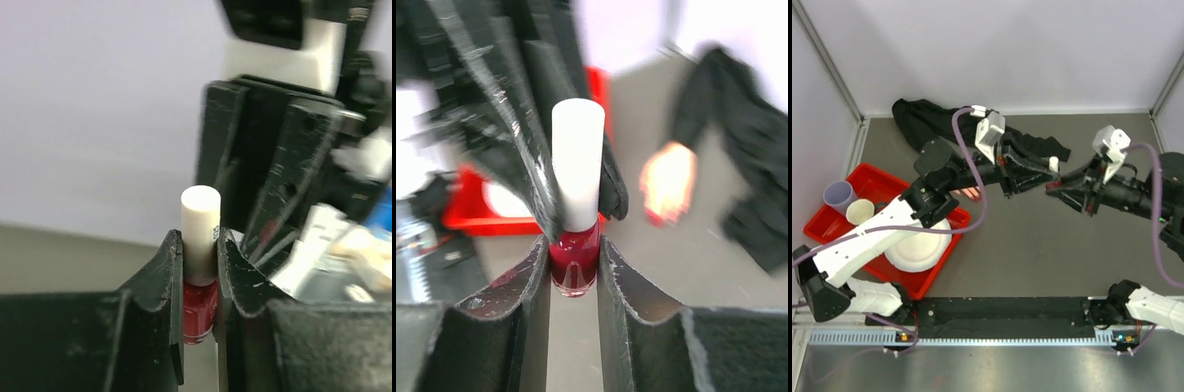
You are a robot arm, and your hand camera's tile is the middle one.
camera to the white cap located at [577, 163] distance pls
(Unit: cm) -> 9.5
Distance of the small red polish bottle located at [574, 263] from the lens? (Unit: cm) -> 11.8
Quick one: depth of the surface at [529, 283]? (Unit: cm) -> 9.0
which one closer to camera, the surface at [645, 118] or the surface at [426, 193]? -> surface at [426, 193]
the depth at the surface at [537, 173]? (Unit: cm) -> 10.2
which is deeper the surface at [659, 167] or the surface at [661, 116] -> surface at [661, 116]
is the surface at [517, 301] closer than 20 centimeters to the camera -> yes
